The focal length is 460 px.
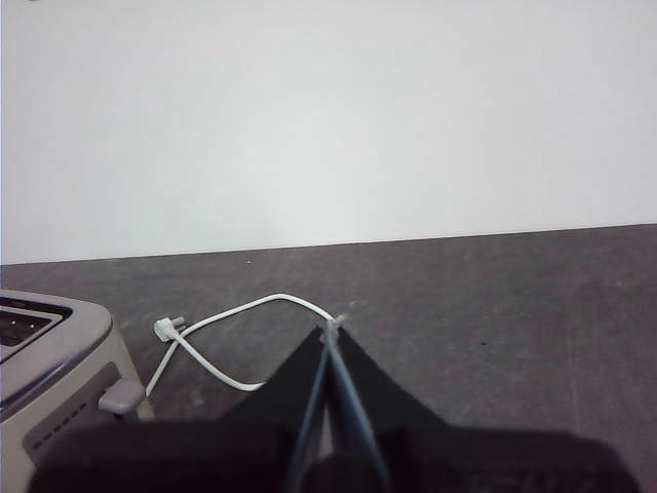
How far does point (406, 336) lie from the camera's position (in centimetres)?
58.4

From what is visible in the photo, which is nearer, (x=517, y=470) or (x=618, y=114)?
(x=517, y=470)

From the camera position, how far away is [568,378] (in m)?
0.488

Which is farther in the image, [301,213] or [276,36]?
[301,213]

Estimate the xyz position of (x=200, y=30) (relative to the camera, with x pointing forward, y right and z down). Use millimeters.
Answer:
(706, -206, -326)

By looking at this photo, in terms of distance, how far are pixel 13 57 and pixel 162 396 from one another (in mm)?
632

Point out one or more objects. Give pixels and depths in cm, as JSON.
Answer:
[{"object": "toaster", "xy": [51, 361], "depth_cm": 33.5}]

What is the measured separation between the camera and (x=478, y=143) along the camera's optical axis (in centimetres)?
72.6

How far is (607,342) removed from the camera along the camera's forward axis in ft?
1.723

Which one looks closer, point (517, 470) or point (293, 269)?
point (517, 470)

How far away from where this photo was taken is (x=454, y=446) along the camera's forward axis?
2.21 inches

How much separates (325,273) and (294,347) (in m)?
0.180

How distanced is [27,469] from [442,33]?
2.221 ft

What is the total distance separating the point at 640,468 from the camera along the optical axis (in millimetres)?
389

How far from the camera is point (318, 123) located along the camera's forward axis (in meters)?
0.746

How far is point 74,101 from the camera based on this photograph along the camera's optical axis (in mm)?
788

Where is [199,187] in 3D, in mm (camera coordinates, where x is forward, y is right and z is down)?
(829, -245, -103)

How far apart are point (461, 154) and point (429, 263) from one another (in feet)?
0.593
